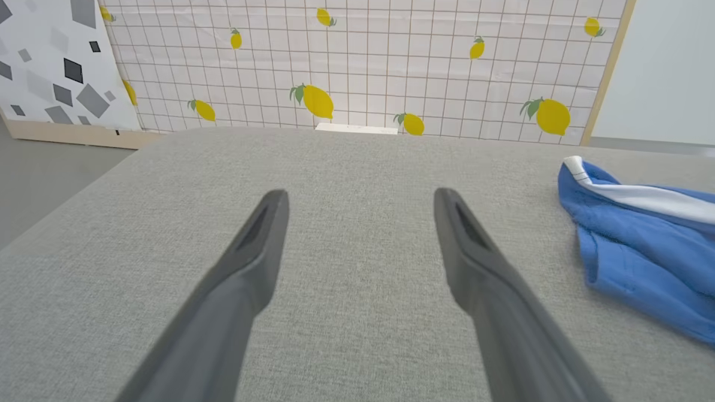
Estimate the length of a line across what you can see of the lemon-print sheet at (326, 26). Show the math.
Real span ≈ 123.4 cm
Edges: (106, 22), (617, 32)
Span in pixels = √((617 - 106)² + (32 - 22)²) = 511 px
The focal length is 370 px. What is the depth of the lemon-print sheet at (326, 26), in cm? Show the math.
Distance from the camera = focal length × real span / span in pixels = 370 × 123.4 / 511 = 89.4 cm
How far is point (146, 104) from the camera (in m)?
1.091
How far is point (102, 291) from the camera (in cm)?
26.0
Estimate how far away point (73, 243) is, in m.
0.309
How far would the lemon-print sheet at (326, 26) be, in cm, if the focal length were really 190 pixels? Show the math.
Distance from the camera = focal length × real span / span in pixels = 190 × 123.4 / 511 = 45.9 cm
